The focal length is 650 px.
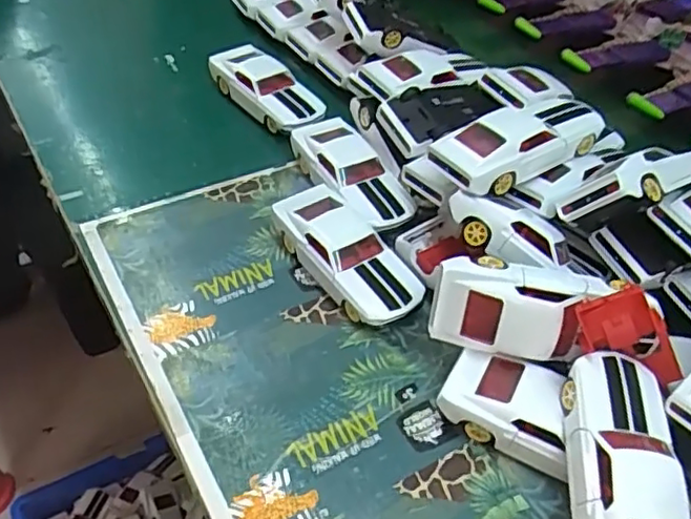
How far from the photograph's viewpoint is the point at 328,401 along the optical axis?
40.2cm

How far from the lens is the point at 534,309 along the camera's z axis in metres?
0.371

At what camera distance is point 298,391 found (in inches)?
16.02

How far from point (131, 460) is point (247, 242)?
73.7 cm

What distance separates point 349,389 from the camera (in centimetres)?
40.9

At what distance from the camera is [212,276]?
1.540 ft

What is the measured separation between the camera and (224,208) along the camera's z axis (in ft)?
1.722

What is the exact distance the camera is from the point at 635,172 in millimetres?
406

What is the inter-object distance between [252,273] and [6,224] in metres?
0.586

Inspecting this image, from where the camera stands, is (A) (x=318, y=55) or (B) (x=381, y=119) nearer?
(B) (x=381, y=119)

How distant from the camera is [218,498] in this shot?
356mm

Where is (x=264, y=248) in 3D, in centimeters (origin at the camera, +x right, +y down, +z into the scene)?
(-6.1, -0.8, 49.3)

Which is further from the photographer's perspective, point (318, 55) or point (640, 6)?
point (640, 6)

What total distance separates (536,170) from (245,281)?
218mm

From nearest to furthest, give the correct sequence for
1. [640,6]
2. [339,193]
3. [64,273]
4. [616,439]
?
1. [616,439]
2. [339,193]
3. [640,6]
4. [64,273]

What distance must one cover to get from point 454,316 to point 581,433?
0.096 m

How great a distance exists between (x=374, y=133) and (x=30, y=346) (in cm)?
108.0

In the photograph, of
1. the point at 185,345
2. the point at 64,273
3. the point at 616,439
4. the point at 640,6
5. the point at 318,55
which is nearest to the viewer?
the point at 616,439

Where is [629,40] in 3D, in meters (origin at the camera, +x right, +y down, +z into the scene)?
(0.317, -0.244, 0.728)

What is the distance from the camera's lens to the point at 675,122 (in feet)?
2.076

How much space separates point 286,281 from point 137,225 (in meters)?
0.130

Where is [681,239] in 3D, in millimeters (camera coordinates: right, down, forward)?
(218, -13, 425)

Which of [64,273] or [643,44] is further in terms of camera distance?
[64,273]
